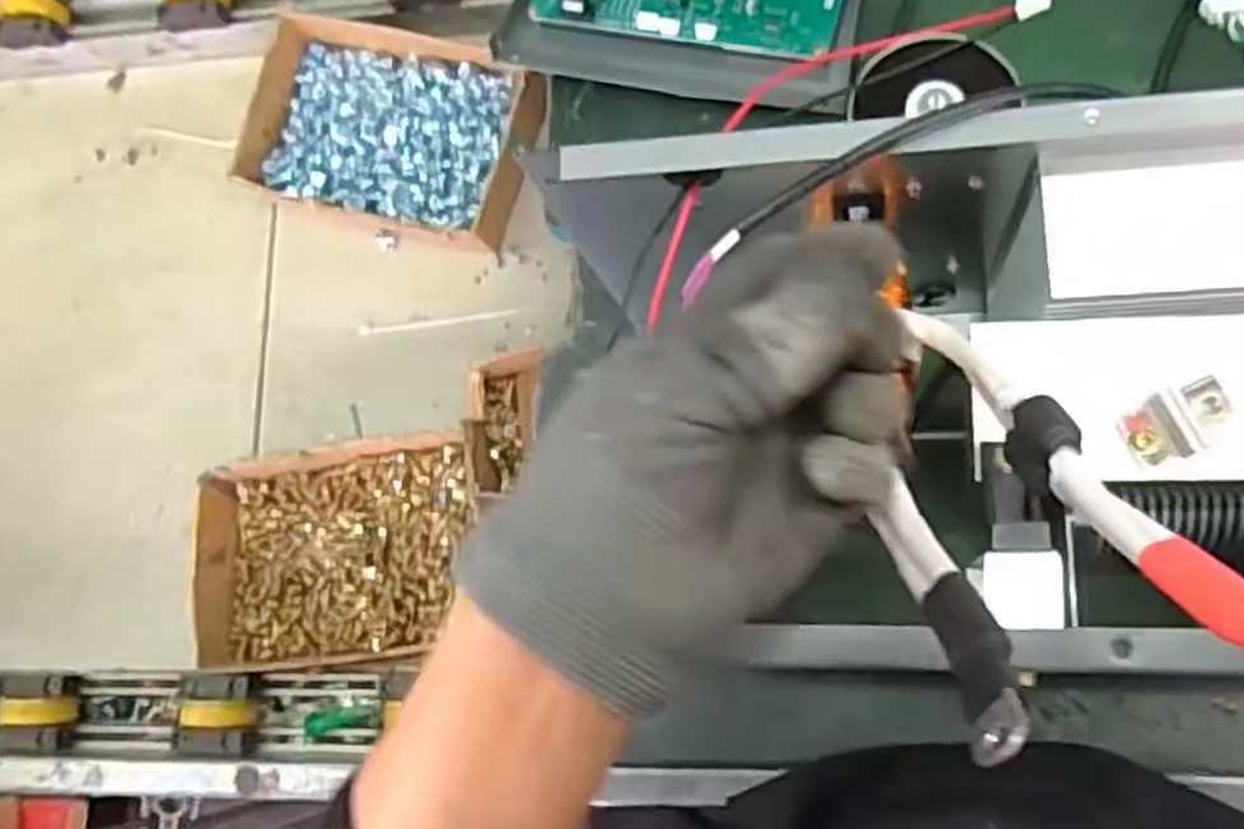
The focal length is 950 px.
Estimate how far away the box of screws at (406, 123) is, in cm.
73.6
